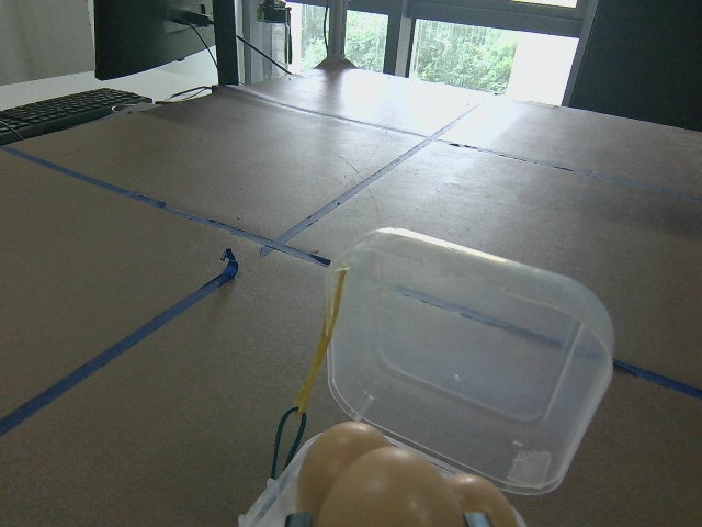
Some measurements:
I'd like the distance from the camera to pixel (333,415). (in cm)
29.0
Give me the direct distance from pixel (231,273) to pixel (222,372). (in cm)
11.4
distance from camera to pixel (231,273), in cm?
40.9
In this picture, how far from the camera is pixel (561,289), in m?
0.163
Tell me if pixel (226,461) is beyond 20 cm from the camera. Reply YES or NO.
YES.
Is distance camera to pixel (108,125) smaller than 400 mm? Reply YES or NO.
NO.
